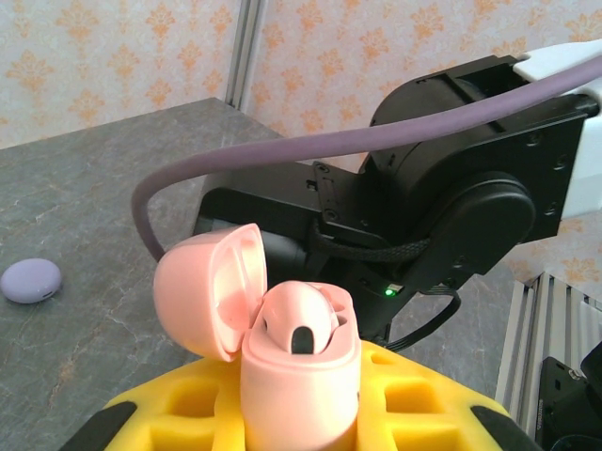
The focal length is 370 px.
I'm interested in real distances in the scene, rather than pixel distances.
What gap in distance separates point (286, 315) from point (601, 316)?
743mm

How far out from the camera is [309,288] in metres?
0.07

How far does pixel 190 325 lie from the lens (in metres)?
0.07

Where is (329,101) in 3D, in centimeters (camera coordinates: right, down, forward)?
(6.8, -25.4, 75.2)

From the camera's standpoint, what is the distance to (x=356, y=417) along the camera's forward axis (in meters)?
0.06

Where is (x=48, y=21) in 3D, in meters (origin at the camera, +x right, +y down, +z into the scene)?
(-0.326, -0.270, 0.482)

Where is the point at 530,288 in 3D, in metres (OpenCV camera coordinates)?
(0.407, 0.109, 0.637)

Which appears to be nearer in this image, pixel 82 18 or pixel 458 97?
pixel 458 97

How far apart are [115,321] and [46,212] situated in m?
0.18

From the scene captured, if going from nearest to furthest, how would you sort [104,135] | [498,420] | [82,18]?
1. [498,420]
2. [82,18]
3. [104,135]

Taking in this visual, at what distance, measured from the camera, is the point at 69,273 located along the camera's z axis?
394 mm

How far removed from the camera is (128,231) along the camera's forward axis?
1.516 feet

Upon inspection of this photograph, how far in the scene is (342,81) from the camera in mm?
719

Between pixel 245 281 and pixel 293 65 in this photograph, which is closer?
pixel 245 281

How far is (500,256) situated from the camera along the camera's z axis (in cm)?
14.5

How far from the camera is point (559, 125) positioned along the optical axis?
12.4 cm

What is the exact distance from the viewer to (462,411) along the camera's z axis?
63mm

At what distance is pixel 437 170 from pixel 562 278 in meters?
0.68

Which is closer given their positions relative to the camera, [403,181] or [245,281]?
[245,281]

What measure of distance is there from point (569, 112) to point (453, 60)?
0.56m

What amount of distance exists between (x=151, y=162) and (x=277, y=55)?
0.37m

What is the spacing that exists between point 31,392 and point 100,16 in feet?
1.65

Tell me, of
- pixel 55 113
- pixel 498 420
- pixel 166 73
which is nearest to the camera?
pixel 498 420
